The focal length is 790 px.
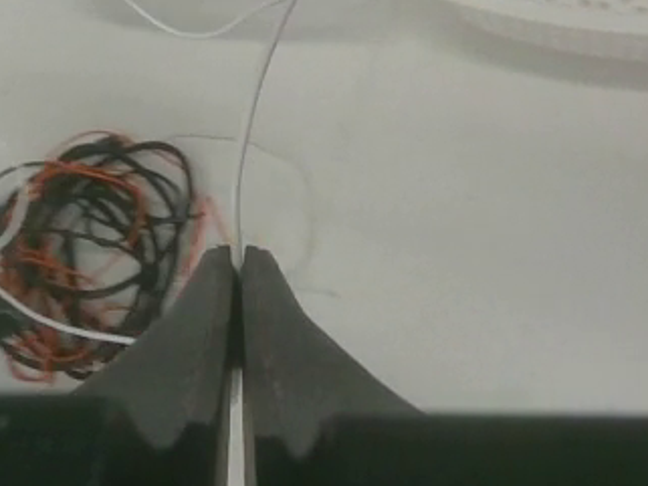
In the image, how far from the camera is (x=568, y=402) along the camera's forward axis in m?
0.443

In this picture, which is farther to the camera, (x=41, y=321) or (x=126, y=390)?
(x=41, y=321)

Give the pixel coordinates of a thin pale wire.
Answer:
[251,111]

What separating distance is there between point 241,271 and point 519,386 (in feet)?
1.162

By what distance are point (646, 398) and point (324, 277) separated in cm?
18.9

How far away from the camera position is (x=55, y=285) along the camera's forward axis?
0.537m

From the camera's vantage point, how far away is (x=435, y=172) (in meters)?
0.499

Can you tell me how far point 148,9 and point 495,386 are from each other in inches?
15.00

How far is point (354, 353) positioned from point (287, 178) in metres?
0.125

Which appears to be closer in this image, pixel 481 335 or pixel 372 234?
pixel 481 335

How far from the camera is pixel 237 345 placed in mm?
99

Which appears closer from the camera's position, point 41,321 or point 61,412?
point 61,412

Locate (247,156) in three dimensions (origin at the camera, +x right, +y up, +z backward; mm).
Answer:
(-54, 60, -541)

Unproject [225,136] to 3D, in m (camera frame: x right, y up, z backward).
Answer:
(-0.070, 0.076, -0.550)

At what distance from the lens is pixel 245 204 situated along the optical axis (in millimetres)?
531

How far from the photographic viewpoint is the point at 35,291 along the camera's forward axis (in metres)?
0.541

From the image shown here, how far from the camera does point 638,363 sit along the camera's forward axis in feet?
1.442

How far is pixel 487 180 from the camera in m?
0.489
